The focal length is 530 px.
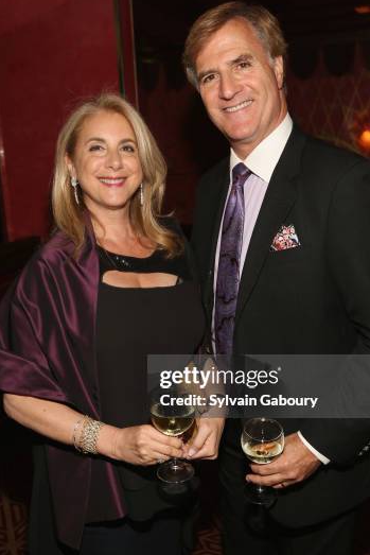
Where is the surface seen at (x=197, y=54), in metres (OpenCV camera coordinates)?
(0.05, -0.84, 2.01)

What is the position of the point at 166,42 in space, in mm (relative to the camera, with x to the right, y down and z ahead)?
(-282, -3681, 8411)

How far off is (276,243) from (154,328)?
52 cm

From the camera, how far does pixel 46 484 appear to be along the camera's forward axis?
1.92 metres

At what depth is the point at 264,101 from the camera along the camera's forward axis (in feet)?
6.26

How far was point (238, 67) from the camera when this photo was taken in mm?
1946

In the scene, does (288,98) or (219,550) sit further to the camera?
(288,98)

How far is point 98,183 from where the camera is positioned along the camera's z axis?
2.03m

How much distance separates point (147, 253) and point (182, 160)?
7989 mm

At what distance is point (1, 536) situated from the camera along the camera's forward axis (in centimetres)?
320

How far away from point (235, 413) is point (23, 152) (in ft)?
9.77

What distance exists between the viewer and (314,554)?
6.15 feet

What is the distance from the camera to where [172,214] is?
8.13ft

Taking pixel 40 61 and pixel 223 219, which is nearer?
pixel 223 219

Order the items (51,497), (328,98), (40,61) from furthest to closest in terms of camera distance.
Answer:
(328,98)
(40,61)
(51,497)

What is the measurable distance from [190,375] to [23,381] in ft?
1.84

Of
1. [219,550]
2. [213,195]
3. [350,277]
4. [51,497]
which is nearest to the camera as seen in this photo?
[350,277]

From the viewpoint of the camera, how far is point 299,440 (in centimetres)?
169

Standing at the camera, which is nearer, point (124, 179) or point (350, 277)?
point (350, 277)

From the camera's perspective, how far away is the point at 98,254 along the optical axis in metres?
1.93

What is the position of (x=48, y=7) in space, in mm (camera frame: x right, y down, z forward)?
(-959, -1889, 3775)

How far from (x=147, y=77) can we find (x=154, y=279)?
7.71 meters

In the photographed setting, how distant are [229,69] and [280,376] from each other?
111 centimetres
